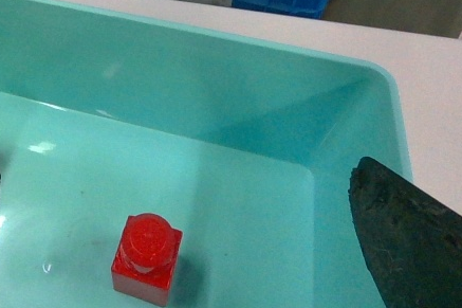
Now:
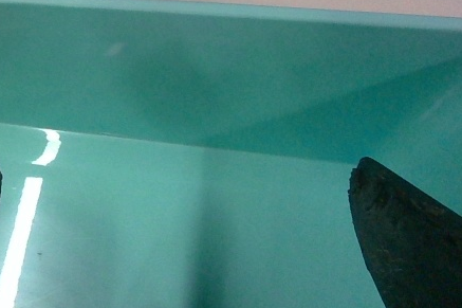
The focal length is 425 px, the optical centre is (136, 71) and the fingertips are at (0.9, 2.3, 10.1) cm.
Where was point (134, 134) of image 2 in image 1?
[152, 125]
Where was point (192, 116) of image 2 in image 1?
[194, 114]
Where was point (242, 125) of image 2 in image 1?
[228, 124]
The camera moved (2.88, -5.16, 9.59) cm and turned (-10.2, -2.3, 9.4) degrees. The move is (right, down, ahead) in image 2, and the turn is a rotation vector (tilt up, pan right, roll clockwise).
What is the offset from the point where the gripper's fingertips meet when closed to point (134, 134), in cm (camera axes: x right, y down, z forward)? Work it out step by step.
In image 1: (152, 125)
Lens distortion: small
Corrected for the turn = (152, 125) rotated by (10.2, 2.3, -9.4) degrees = (171, 45)
Disparity in y = 45 - 134 = -89 px
Pixels from centre = 45 - 71 = -26 px
Depth = (focal length * move down - pixels from centre * move ahead) / disparity = (425 * (-5.16) - (-26) * 9.59) / (-89) = (-2193 - (-249.34)) / (-89) = -1943.66 / (-89) = 21.8 cm
Right of the camera = (x - centre x) * depth / focal length = (134 - 136) * 21.8 / 425 = -0.1 cm
Down from the camera = (y - centre y) * depth / focal length = (134 - 71) * 21.8 / 425 = 3.2 cm
From the fingertips = (right, down, depth) - fingertips = (-0.1, 3.2, 21.8) - (0.9, 2.3, 10.1) = (-1.0, 0.9, 11.7) cm
Between the fingers? no
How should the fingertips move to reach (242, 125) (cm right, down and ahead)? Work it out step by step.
In image 1: (228, 124)
Lens distortion: small
Corrected for the turn = (228, 124) rotated by (10.2, 2.3, -9.4) degrees = (247, 31)
Disparity in y = 31 - 125 = -94 px
Pixels from centre = 31 - 71 = -40 px
Depth = (focal length * move down - pixels from centre * move ahead) / disparity = (425 * (-5.16) - (-40) * 9.59) / (-94) = (-2193 - (-383.6)) / (-94) = -1809.4 / (-94) = 19.2 cm
Right of the camera = (x - centre x) * depth / focal length = (242 - 136) * 19.2 / 425 = 4.8 cm
Down from the camera = (y - centre y) * depth / focal length = (125 - 71) * 19.2 / 425 = 2.4 cm
From the fingertips = (right, down, depth) - fingertips = (4.8, 2.4, 19.2) - (0.9, 2.3, 10.1) = (3.9, 0.1, 9.1) cm
Between the fingers? no
